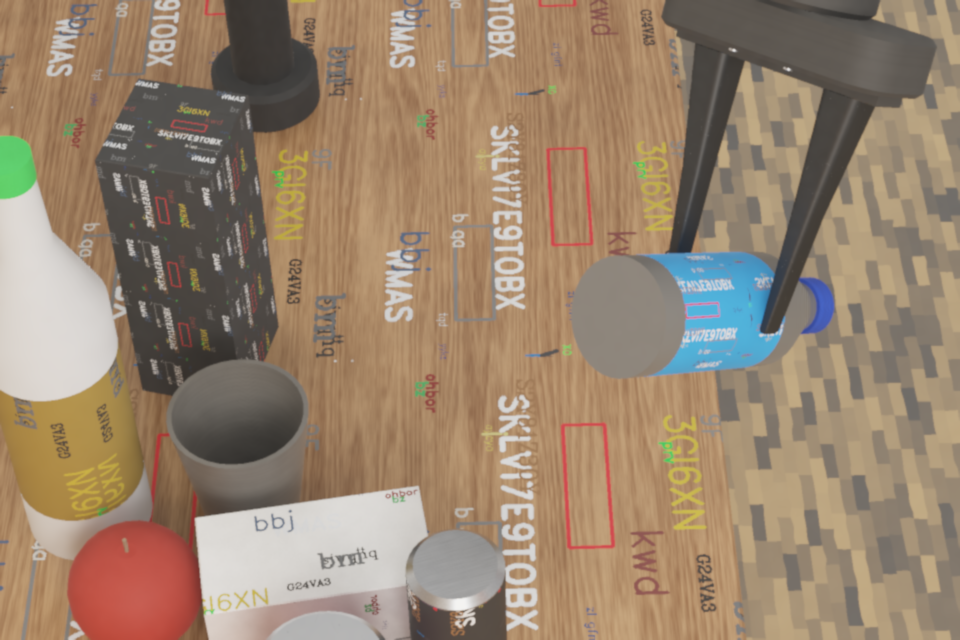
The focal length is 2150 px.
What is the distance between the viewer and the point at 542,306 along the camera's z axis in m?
1.440

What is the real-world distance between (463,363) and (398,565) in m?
0.226

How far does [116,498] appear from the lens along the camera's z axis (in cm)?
127.6

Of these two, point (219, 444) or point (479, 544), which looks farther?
point (219, 444)

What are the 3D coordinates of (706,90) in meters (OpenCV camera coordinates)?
(0.113, -0.115, 1.073)

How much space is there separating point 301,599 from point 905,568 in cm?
110.6

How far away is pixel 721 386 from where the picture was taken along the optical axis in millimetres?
2333

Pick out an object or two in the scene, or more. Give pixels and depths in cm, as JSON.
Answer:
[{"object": "cup", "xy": [241, 431], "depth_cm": 132.6}, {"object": "box", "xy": [310, 563], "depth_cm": 121.5}]

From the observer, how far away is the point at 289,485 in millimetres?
1281

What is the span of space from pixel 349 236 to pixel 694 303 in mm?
506

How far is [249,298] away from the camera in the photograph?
1353 mm

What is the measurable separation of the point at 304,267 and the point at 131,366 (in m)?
0.140

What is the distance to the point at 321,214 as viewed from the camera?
150.4 cm

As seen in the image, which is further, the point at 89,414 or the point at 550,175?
the point at 550,175

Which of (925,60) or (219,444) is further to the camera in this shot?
(219,444)

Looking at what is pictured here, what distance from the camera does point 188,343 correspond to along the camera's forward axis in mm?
1348

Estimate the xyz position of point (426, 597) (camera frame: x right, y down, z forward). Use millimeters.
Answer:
(-28, 145, 1122)

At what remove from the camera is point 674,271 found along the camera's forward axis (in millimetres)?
1026
